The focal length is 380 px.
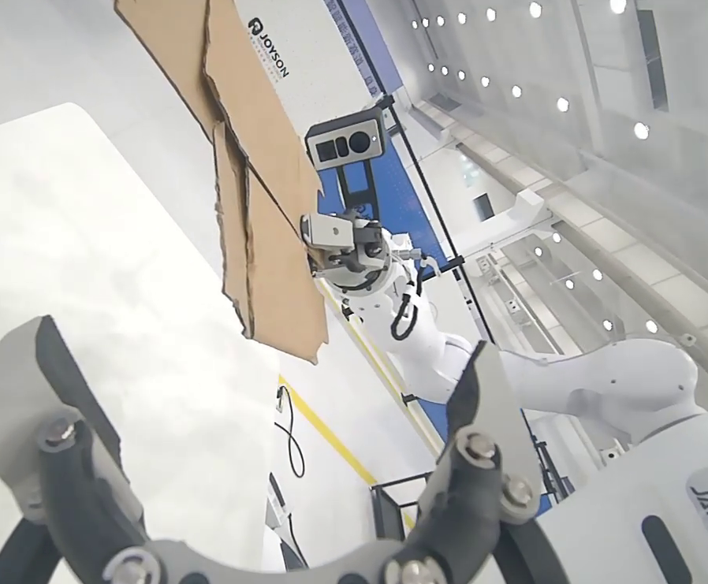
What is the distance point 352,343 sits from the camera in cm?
359.4

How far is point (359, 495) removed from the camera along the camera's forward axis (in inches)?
90.58

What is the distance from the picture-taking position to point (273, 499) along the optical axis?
139.4 cm

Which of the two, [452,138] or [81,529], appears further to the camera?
[452,138]

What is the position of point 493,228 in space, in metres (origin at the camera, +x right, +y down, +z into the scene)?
(1.989, -0.900, 6.009)

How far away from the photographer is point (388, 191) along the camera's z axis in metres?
3.099

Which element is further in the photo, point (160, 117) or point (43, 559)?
point (160, 117)

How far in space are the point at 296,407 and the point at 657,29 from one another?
5.339 m

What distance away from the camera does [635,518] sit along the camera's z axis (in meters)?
0.397

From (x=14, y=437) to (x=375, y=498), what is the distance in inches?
108.19

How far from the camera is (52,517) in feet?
0.179

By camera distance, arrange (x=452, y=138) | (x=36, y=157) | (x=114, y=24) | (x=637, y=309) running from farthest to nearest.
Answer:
1. (x=452, y=138)
2. (x=637, y=309)
3. (x=114, y=24)
4. (x=36, y=157)

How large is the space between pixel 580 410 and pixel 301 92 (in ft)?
9.154

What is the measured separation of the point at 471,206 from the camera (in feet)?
20.632

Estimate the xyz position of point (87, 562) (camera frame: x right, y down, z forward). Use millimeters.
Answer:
(-45, 47, 53)

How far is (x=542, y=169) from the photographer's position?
21.581 feet

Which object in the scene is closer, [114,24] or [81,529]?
[81,529]

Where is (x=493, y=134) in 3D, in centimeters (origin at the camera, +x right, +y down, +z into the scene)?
(233.9, -267.7, 714.3)

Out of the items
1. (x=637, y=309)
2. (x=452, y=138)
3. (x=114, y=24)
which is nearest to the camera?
(x=114, y=24)

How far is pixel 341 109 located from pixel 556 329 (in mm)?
4731

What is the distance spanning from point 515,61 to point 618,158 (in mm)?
2210

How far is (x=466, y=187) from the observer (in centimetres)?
641.9

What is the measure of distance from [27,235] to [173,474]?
1.029ft
